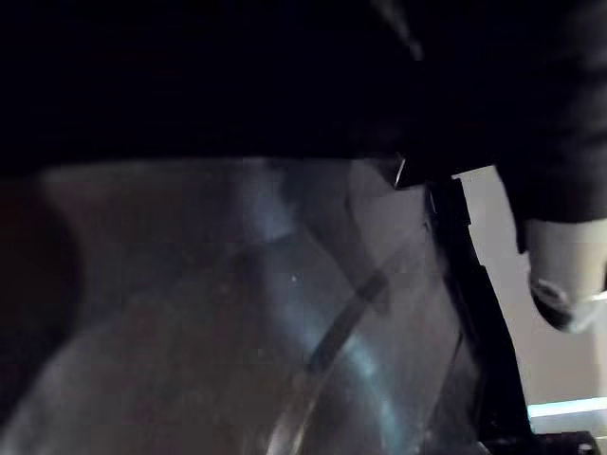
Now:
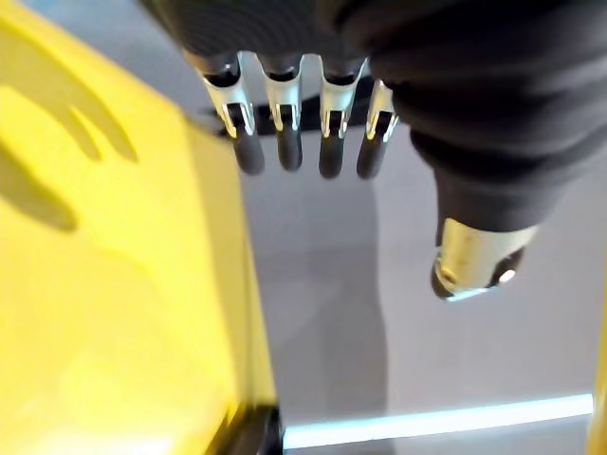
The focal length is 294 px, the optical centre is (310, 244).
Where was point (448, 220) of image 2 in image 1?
on the gripper
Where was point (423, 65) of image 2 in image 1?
on the gripper
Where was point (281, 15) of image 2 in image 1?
moved
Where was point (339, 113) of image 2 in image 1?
moved
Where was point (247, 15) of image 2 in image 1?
moved
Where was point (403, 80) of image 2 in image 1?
on the gripper
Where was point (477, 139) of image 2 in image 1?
on the gripper
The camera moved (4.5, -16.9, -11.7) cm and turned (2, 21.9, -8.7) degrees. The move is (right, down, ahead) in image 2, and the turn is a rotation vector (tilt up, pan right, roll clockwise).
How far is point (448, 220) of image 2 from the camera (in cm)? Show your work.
Same point in image 1: it moves with the camera, so can't triangulate
Depth ≈ 6.8 cm
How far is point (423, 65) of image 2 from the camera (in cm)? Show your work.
Same point in image 1: it moves with the camera, so can't triangulate
Depth ≈ 4.2 cm
